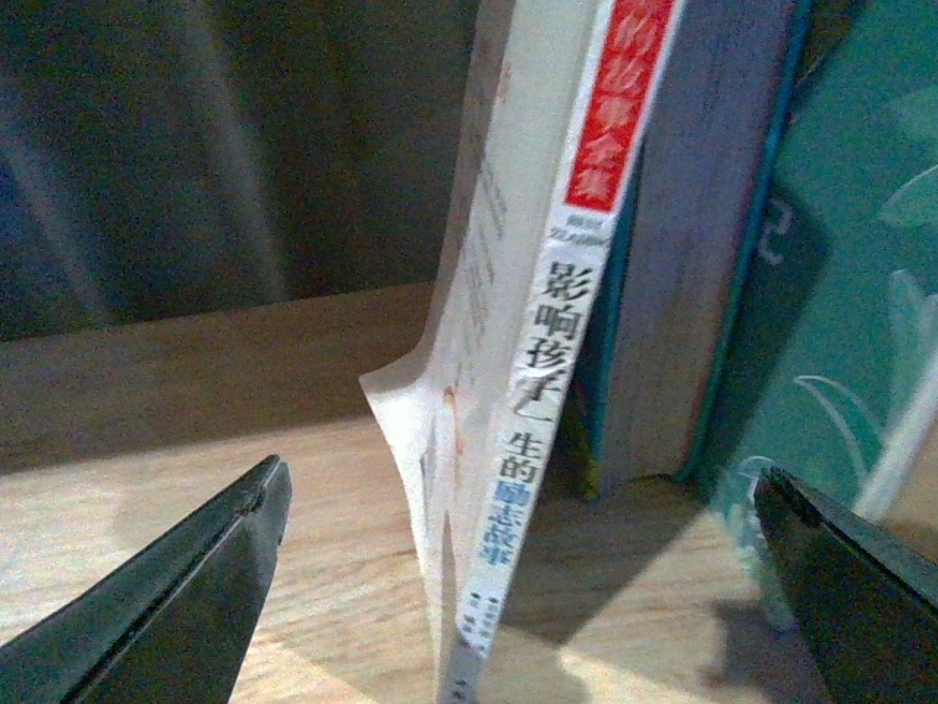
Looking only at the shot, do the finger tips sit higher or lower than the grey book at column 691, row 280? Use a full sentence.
In the shot, the finger tips appear lower than the grey book at column 691, row 280.
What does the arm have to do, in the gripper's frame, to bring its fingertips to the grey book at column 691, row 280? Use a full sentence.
For the tool tip to get to the grey book at column 691, row 280, move it 5.7 centimetres to the right, 0.3 centimetres up and 8.3 centimetres forward.
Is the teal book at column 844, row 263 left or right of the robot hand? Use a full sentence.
For alignment with the teal book at column 844, row 263, the direction of travel is right.
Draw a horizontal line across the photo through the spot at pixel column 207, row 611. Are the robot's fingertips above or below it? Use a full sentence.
The robot's fingertips appear above the spot at pixel column 207, row 611 in the photo.
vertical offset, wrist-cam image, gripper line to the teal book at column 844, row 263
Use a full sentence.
According to the wrist camera, the teal book at column 844, row 263 sits relative to the claw's center line at 2.1 centimetres up.
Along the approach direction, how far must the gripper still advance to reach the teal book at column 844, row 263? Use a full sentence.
The approach depth from the fingertips to the teal book at column 844, row 263 is about 5.0 centimetres.
